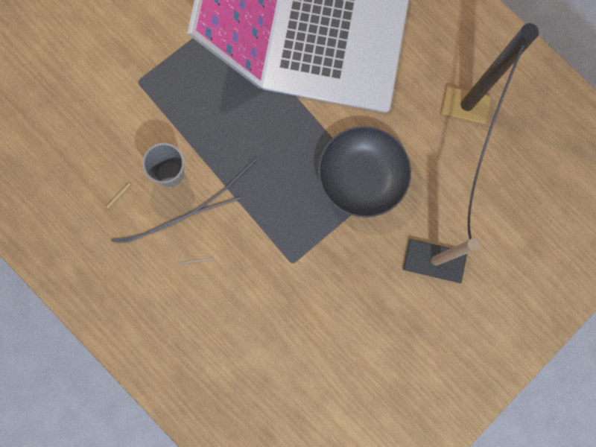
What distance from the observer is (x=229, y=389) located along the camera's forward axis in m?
1.18

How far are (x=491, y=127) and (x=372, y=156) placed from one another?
0.26 m

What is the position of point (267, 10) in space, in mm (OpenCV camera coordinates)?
(-55, -378, 1243)

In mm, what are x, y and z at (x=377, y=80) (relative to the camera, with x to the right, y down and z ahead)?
(143, -257, 1262)

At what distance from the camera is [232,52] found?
3.814 feet

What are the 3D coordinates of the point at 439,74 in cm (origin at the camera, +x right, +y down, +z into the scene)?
(26.0, -27.4, 128.1)

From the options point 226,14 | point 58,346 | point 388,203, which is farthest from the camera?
point 58,346

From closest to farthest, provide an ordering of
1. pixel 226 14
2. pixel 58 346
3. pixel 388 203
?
1. pixel 226 14
2. pixel 388 203
3. pixel 58 346

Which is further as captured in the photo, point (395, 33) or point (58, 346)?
point (58, 346)

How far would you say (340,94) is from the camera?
1.25 m

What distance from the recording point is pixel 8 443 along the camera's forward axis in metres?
1.99

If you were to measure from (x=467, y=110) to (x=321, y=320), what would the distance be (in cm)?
45.6

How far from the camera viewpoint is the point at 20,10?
127.1cm

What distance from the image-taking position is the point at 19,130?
48.70 inches

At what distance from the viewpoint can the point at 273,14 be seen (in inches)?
49.72

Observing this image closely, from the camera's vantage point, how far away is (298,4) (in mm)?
1277

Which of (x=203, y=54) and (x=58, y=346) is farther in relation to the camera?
(x=58, y=346)

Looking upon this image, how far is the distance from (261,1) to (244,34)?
0.261ft

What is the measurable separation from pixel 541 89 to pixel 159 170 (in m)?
0.71

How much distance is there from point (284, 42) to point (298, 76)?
67 mm

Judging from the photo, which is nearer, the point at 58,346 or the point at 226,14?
the point at 226,14

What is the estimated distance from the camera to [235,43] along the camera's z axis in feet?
3.83

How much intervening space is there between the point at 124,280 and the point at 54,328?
3.135 feet
